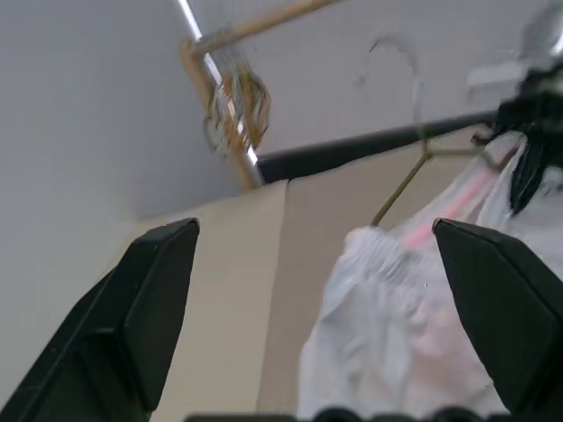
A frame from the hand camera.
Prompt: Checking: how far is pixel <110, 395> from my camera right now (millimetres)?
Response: Around 66 mm

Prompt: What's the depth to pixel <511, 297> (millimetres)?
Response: Around 73 mm

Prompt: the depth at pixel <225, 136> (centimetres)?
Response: Around 66.1 cm

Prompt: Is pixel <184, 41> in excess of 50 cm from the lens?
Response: Yes

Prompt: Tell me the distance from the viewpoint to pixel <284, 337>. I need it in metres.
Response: Around 0.419 m

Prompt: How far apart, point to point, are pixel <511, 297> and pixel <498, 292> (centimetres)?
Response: Around 0.5 cm

